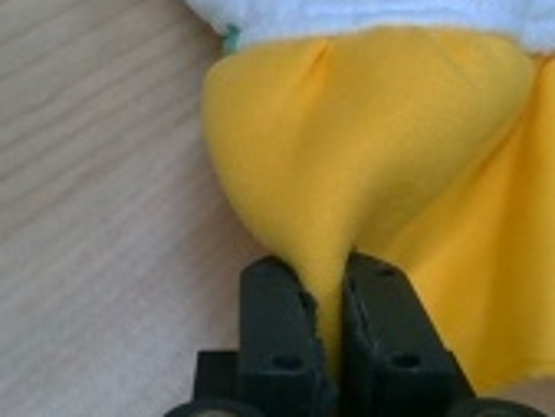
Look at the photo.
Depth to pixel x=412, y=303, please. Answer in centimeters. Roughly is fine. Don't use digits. Nine centimetres.
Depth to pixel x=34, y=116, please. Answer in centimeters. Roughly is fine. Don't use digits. Fourteen centimetres.
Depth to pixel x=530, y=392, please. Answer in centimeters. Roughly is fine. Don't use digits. Twelve centimetres.
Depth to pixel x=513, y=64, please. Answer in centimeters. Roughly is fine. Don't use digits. Thirteen centimetres.
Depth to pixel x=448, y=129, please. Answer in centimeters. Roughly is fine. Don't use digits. Eleven centimetres.
